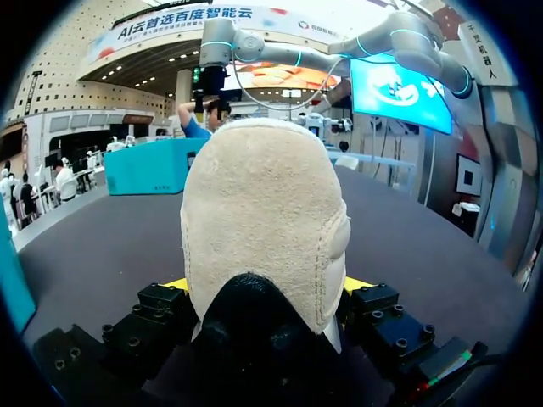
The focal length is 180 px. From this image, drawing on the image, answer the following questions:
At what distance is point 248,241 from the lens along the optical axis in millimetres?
57

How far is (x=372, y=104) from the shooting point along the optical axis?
3.738ft

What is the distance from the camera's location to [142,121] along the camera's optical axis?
5.038 m

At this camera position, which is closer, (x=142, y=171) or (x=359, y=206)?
(x=359, y=206)

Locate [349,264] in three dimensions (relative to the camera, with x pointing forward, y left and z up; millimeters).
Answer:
(168, -82, -59)

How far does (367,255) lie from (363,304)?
14.1cm

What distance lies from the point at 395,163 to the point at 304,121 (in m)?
1.634

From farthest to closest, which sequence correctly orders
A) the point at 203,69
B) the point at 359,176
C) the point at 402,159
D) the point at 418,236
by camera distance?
the point at 402,159, the point at 359,176, the point at 203,69, the point at 418,236

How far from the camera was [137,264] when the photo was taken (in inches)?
5.97

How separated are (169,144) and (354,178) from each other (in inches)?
23.88

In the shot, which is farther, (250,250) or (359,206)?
(359,206)

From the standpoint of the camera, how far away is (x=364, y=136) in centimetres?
409.6

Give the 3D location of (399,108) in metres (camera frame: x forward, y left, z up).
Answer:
(1.050, -1.096, 0.845)

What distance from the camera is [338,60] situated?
1.598 feet

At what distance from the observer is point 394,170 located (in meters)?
2.481

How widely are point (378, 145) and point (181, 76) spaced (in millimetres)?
6659

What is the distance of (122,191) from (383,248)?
640 millimetres

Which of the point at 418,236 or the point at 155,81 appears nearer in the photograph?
the point at 418,236

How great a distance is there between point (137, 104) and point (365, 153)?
8.257 metres

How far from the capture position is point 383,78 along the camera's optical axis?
1.005 meters

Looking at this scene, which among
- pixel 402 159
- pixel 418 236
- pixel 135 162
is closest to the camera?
pixel 418 236

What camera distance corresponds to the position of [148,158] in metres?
0.373

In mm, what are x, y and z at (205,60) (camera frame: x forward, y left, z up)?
(379, 193, 443)
